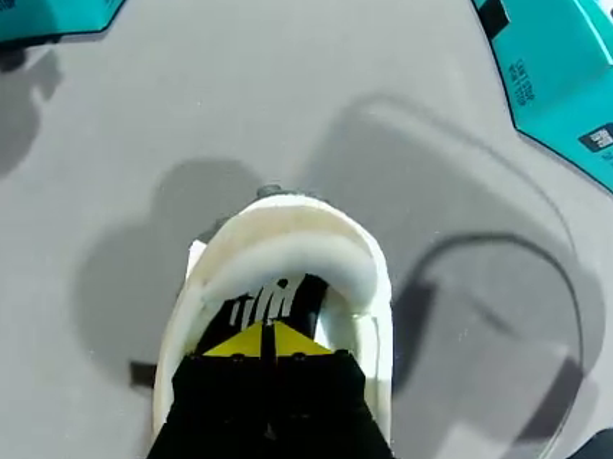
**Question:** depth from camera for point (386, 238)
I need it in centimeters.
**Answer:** 19.8 centimeters.

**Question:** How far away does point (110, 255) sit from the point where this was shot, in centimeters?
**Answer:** 15.7 centimeters.

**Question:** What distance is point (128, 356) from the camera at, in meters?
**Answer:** 0.151 meters.

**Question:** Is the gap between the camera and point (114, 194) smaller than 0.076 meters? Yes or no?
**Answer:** No.

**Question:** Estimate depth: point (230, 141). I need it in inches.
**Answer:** 7.3 inches.

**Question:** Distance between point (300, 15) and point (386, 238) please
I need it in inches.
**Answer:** 7.7 inches.

